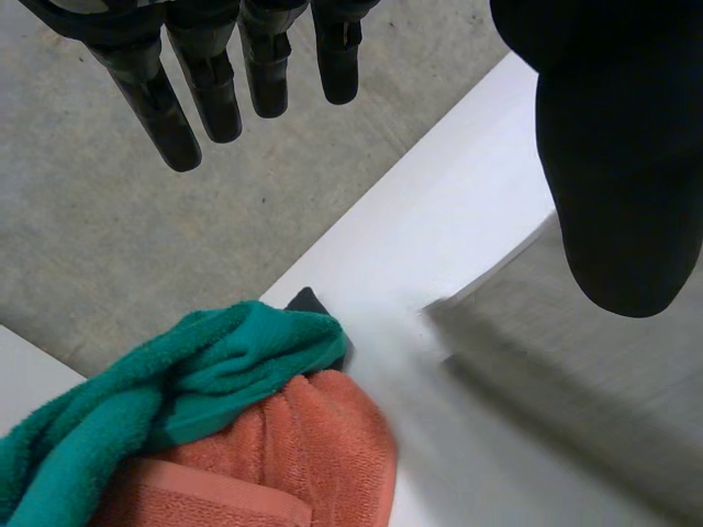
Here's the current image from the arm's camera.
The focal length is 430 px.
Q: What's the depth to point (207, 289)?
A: Approximately 63.7 cm.
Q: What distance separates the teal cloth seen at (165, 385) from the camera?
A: The camera is 29.3 cm from the teal cloth seen at (165, 385).
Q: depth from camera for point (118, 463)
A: Looks like 24.9 cm.
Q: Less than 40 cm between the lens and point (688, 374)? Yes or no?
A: yes
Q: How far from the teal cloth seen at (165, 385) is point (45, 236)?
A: Roughly 39.9 cm in a straight line.
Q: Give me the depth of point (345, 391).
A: Approximately 29.4 cm.
